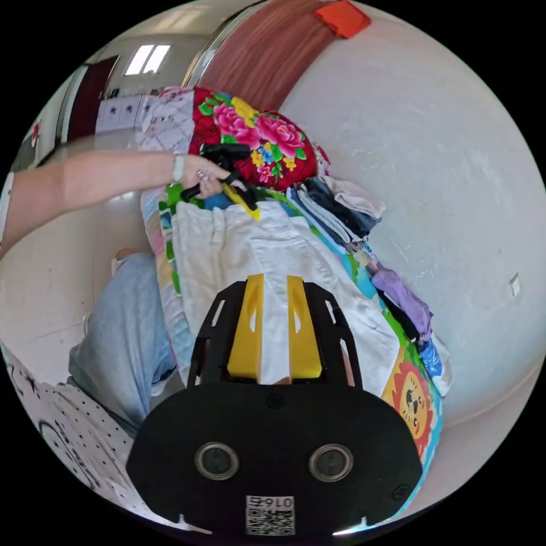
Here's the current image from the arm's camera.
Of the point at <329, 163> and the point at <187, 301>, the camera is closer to the point at <187, 301>.
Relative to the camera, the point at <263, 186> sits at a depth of seventy-four centimetres.
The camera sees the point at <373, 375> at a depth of thirty-four centimetres.
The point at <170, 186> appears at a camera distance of forty-three centimetres.
